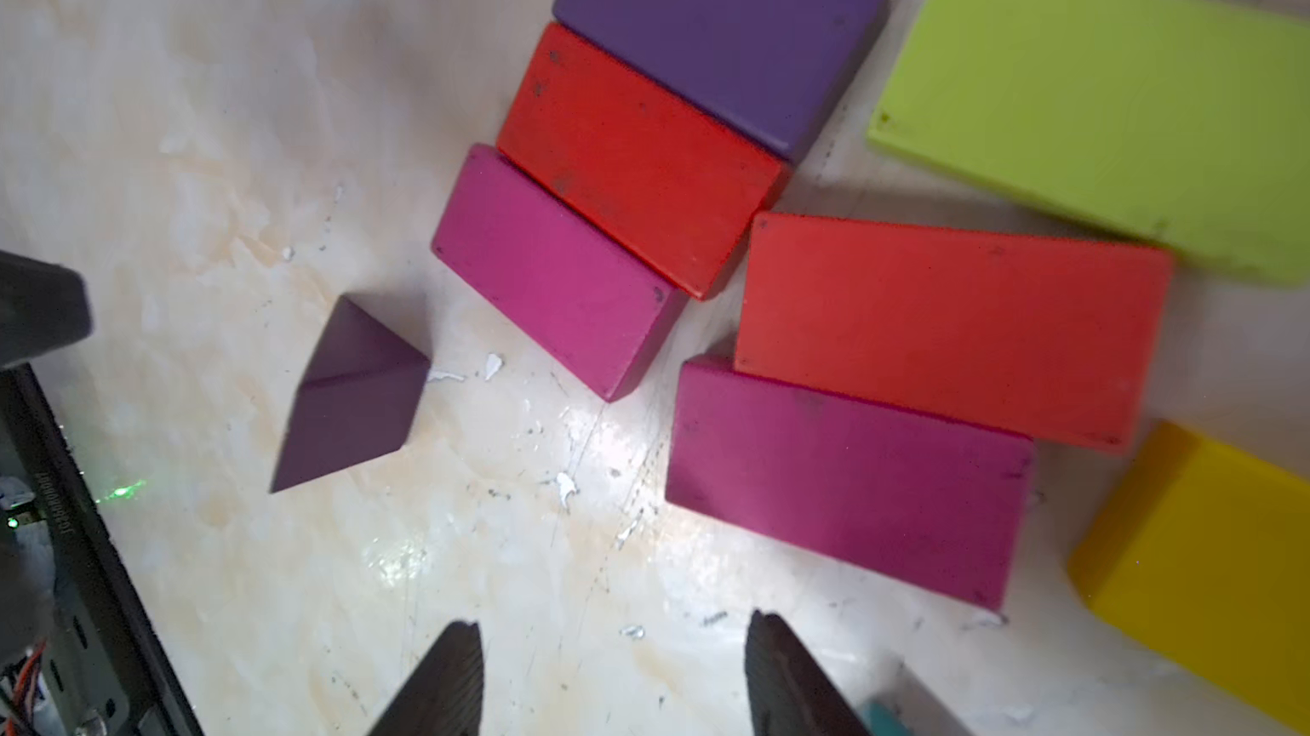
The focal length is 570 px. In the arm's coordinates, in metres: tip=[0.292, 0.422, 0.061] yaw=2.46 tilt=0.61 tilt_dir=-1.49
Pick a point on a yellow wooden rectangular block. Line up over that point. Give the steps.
Yellow wooden rectangular block: pixel (1247, 571)
Where the gripper would land: (698, 547)
Error right in the picture ≈ 0.088 m
Error up in the picture ≈ 0.017 m (measured parallel to the ground, though from here the point appears below the landing spot)
Picture right, in the arm's axes = (cos(yaw), sin(yaw)) = (cos(2.46), sin(2.46)) = (-0.777, 0.630)
Picture up, in the arm's axes = (-sin(yaw), cos(yaw)) = (-0.630, -0.777)
Move = error right × picture right + error up × picture up = 0.088 × (-0.777, 0.630) + 0.017 × (-0.630, -0.777) = (-0.079, 0.042) m
Target = tip + move = (0.292, 0.422) + (-0.079, 0.042) = (0.213, 0.464) m
Length of the move = √((-0.079)² + 0.042²) = 0.089 m
Already lined up (within 0.02 m)? 0.089 ≥ 0.02, so no
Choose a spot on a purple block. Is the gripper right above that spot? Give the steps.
Purple block: pixel (895, 489)
Where the gripper would land: (698, 547)
Error right in the picture ≈ 0.041 m
Error up in the picture ≈ 0.022 m
Picture right, in the arm's axes = (cos(yaw), sin(yaw)) = (cos(2.46), sin(2.46)) = (-0.777, 0.630)
Picture up, in the arm's axes = (-sin(yaw), cos(yaw)) = (-0.630, -0.777)
Move = error right × picture right + error up × picture up = 0.041 × (-0.777, 0.630) + 0.022 × (-0.630, -0.777) = (-0.046, 0.009) m
Target = tip + move = (0.292, 0.422) + (-0.046, 0.009) = (0.246, 0.431) m
Length of the move = √((-0.046)² + 0.009²) = 0.047 m
Lined up (within 0.02 m)? 0.047 ≥ 0.02, so no
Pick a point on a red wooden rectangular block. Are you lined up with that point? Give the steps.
Red wooden rectangular block: pixel (668, 178)
Where the gripper would land: (698, 547)
Error right in the picture ≈ -0.002 m
Error up in the picture ≈ 0.077 m
Picture right, in the arm's axes = (cos(yaw), sin(yaw)) = (cos(2.46), sin(2.46)) = (-0.777, 0.630)
Picture up, in the arm's axes = (-sin(yaw), cos(yaw)) = (-0.630, -0.777)
Move = error right × picture right + error up × picture up = -0.002 × (-0.777, 0.630) + 0.077 × (-0.630, -0.777) = (-0.047, -0.061) m
Target = tip + move = (0.292, 0.422) + (-0.047, -0.061) = (0.245, 0.361) m
Length of the move = √((-0.047)² + (-0.061)²) = 0.077 m
Lined up (within 0.02 m)? 0.077 ≥ 0.02, so no
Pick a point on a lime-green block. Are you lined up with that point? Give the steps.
Lime-green block: pixel (1202, 124)
Where the gripper would land: (698, 547)
Error right in the picture ≈ 0.081 m
Error up in the picture ≈ 0.078 m
Picture right, in the arm's axes = (cos(yaw), sin(yaw)) = (cos(2.46), sin(2.46)) = (-0.777, 0.630)
Picture up, in the arm's axes = (-sin(yaw), cos(yaw)) = (-0.630, -0.777)
Move = error right × picture right + error up × picture up = 0.081 × (-0.777, 0.630) + 0.078 × (-0.630, -0.777) = (-0.112, -0.010) m
Target = tip + move = (0.292, 0.422) + (-0.112, -0.010) = (0.180, 0.412) m
Length of the move = √((-0.112)² + (-0.010)²) = 0.112 m
Lined up (within 0.02 m)? 0.112 ≥ 0.02, so no
